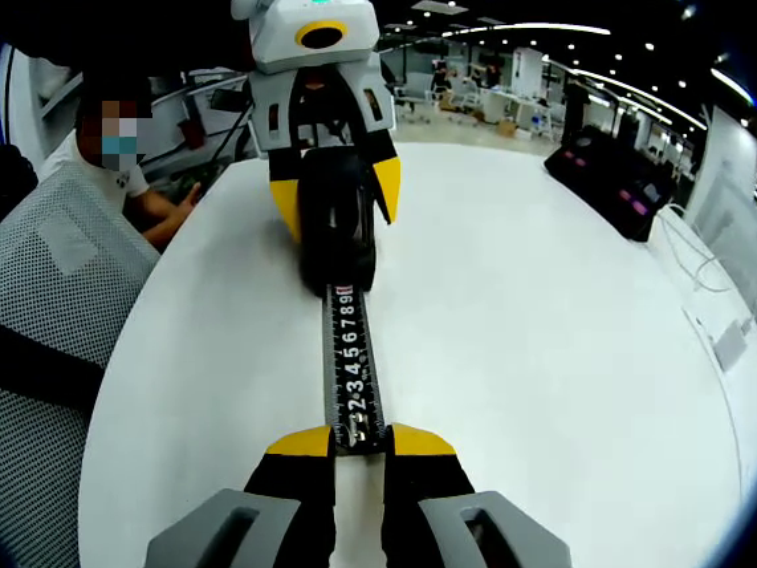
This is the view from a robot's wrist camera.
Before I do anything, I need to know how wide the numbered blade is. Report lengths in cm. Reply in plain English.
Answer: The width across the numbered blade works out to 2.5 cm.
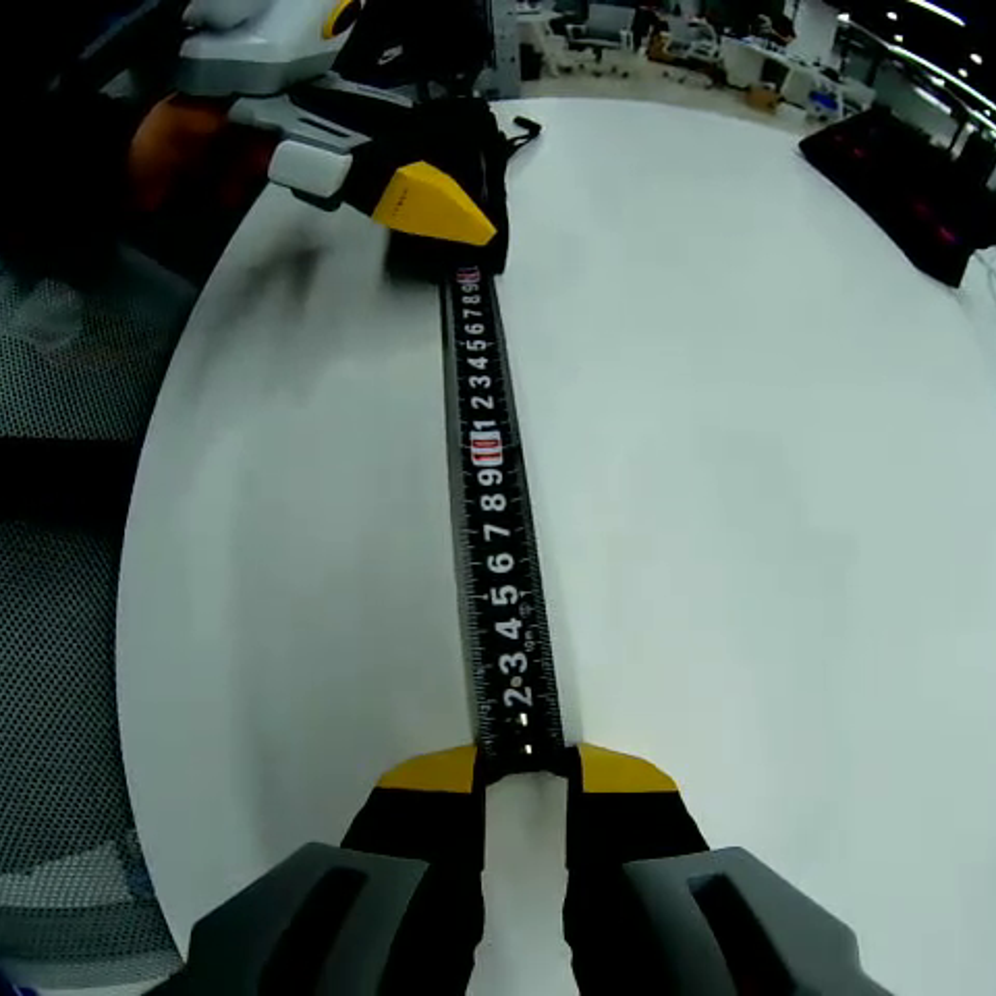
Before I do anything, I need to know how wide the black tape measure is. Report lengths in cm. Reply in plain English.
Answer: The width across the black tape measure works out to 2.3 cm.
